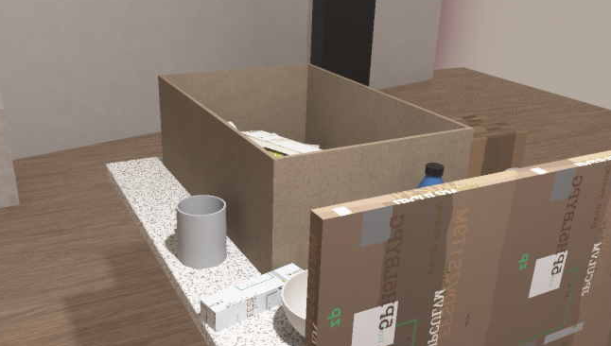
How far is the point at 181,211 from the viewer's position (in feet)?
3.222

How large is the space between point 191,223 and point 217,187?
0.532ft

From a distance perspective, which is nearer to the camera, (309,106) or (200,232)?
(200,232)

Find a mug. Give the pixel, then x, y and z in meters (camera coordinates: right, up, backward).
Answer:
(201, 231), at (-0.172, -0.096, -0.979)

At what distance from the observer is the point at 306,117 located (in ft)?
5.216

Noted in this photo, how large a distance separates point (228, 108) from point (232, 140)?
47.0 centimetres

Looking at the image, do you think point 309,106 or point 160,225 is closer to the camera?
point 160,225

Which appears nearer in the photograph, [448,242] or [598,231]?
[448,242]

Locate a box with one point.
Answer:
(246, 299)

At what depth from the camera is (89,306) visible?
7.855 feet

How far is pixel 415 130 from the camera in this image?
1.201m

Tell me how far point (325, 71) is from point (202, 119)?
440 millimetres

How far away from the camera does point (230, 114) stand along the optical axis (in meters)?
1.481

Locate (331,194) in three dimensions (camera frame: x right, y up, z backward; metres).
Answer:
(0.042, -0.034, -0.960)

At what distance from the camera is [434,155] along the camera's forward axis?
104.4cm

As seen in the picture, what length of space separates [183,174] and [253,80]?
1.049 ft

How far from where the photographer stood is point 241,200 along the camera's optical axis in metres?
1.024

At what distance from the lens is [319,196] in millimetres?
949

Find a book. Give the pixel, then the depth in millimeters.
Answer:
[279,143], 1206 millimeters

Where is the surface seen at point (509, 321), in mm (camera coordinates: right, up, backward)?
(220, -161, -642)
